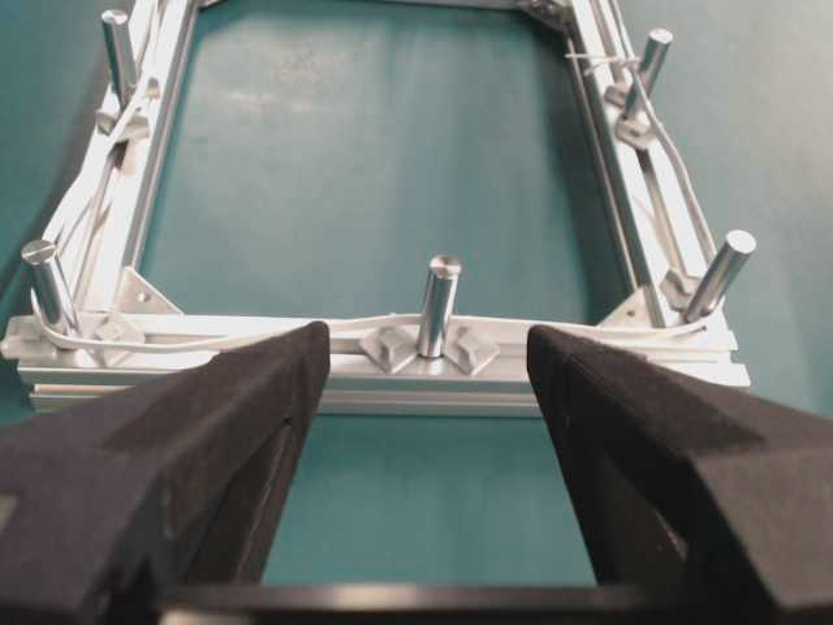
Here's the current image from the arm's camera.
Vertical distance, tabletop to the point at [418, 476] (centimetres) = 0.0
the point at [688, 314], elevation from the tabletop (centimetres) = 3.4
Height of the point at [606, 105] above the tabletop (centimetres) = 2.8
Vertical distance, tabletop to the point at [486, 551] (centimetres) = 0.0
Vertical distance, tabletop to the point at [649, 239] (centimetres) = 2.8
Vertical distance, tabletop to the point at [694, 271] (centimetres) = 3.2
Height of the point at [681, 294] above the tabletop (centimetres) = 3.2
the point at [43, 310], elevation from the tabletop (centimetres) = 4.7
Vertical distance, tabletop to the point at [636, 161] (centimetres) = 2.9
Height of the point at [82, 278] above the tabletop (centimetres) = 2.3
